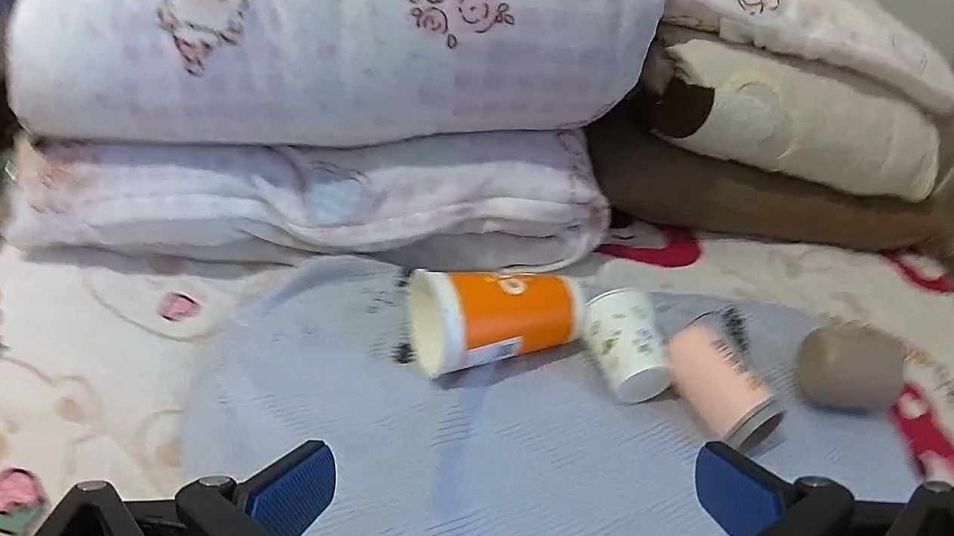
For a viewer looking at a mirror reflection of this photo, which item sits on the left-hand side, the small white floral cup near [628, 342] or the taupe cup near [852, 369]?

The taupe cup

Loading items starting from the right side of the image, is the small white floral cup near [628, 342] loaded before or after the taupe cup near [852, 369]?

After

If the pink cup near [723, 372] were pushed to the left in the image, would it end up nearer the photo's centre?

Yes

